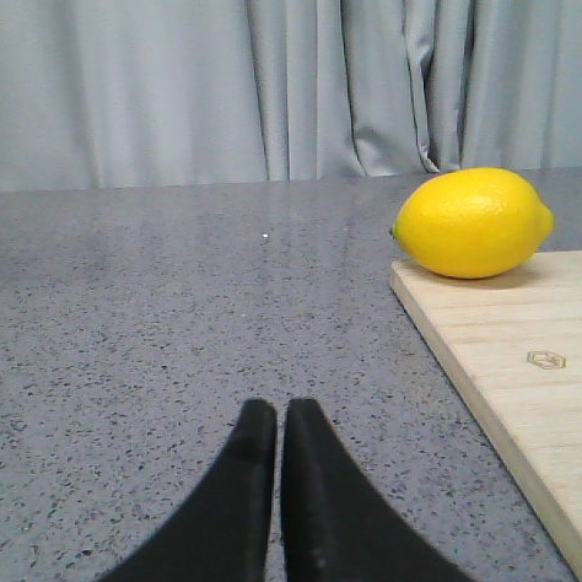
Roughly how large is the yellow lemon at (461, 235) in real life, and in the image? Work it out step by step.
Actual span ≈ 7.3 cm
Edge pixels: (431, 270), (517, 174)
Span in pixels = √((517 − 431)² + (270 − 174)²) = 129 px
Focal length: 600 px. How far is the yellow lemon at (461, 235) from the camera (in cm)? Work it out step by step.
Distance from the camera = focal length × actual span / span in pixels = 600 × 7.3 / 129 = 34.0 cm
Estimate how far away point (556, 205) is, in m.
0.59
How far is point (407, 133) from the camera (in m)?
0.70
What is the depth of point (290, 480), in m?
0.10
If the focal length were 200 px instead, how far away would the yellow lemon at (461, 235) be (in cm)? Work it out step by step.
Distance from the camera = focal length × actual span / span in pixels = 200 × 7.3 / 129 = 11.3 cm
